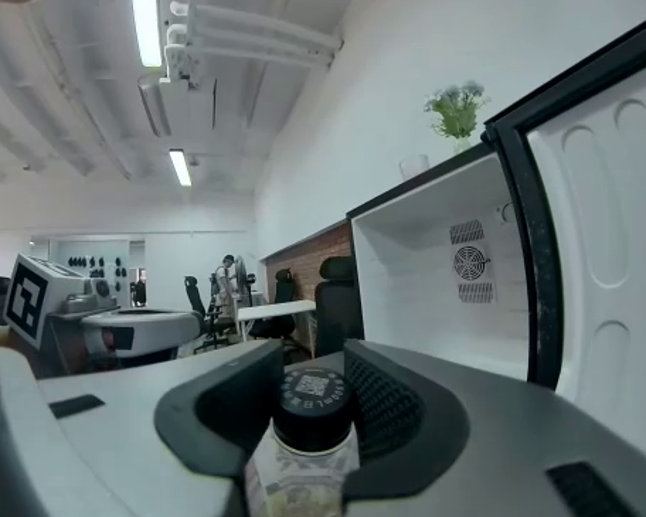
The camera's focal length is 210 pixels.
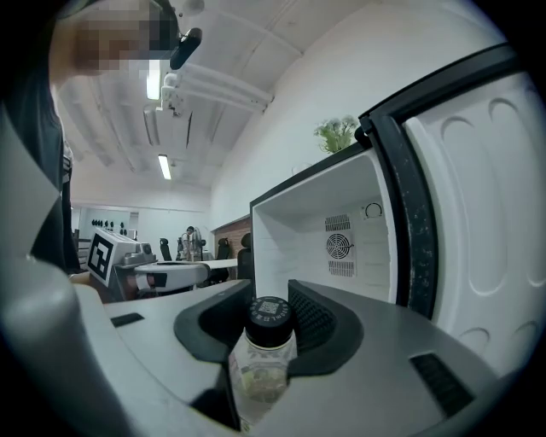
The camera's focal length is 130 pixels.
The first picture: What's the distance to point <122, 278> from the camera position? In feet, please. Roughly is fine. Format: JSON {"estimate_ft": 12}
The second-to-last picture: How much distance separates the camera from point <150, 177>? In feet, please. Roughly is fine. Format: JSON {"estimate_ft": 13}
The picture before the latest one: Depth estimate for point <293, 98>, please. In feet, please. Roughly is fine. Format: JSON {"estimate_ft": 7}
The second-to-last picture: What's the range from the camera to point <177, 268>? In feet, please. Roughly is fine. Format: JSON {"estimate_ft": 14}
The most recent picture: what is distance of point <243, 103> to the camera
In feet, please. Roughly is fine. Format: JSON {"estimate_ft": 5}
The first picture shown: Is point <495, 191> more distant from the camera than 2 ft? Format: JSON {"estimate": false}
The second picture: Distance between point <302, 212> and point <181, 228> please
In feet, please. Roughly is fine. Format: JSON {"estimate_ft": 15}
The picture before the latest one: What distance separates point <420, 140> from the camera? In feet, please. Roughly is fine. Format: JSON {"estimate_ft": 3}
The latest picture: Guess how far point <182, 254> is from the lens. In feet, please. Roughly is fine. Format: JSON {"estimate_ft": 11}
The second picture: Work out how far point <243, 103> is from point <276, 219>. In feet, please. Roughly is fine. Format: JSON {"estimate_ft": 6}
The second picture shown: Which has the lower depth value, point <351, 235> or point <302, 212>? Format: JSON {"estimate": "point <351, 235>"}
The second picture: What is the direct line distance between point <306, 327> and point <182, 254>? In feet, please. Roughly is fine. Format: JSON {"estimate_ft": 14}
